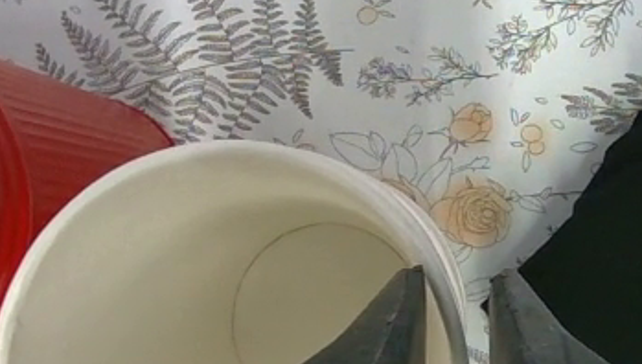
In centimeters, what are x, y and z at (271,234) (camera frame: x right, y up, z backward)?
(-1.2, -1.3, -20.8)

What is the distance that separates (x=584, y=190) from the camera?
0.30m

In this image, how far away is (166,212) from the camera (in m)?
0.17

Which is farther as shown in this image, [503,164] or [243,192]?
[503,164]

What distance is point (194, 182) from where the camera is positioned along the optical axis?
0.543 feet

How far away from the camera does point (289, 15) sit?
0.36 meters

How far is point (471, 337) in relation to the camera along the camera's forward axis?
1.084ft

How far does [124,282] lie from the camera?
0.583 feet

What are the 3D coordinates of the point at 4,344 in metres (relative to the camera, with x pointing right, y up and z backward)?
(-0.057, -0.030, -0.156)

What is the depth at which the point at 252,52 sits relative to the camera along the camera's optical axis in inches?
14.08

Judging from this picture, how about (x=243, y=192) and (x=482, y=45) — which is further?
(x=482, y=45)

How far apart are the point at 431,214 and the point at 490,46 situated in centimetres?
7.7

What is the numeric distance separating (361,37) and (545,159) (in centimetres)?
9.6

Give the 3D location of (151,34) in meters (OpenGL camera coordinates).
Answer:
(-0.072, 0.065, -0.367)

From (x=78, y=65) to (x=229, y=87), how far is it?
0.223ft

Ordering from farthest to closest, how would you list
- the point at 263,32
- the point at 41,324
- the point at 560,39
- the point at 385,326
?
the point at 263,32, the point at 560,39, the point at 41,324, the point at 385,326

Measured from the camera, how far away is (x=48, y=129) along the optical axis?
9.88 inches

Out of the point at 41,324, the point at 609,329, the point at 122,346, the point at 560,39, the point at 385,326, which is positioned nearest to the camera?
the point at 385,326

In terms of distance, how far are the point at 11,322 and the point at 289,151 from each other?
5.9cm

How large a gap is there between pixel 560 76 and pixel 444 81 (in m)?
0.05

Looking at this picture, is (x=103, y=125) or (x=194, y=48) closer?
(x=103, y=125)

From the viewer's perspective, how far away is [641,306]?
10.69 inches

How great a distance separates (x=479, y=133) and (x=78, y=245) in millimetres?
211
